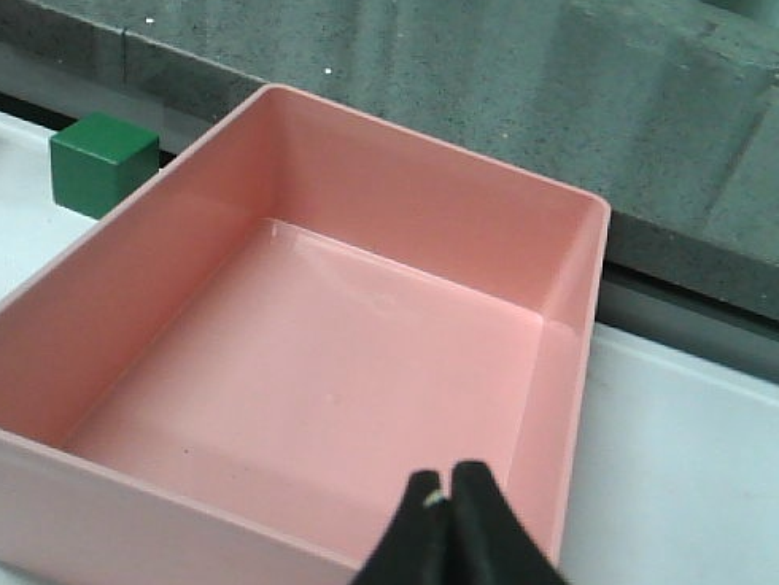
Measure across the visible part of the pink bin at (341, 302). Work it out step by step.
Real span ≈ 23.6 cm
Edge pixels: (27, 284), (568, 476)
Span in pixels = sqrt((568 - 27)^2 + (476 - 284)^2) = 574 px
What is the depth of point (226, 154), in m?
0.470
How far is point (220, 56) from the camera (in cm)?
54.0
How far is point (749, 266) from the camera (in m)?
0.523
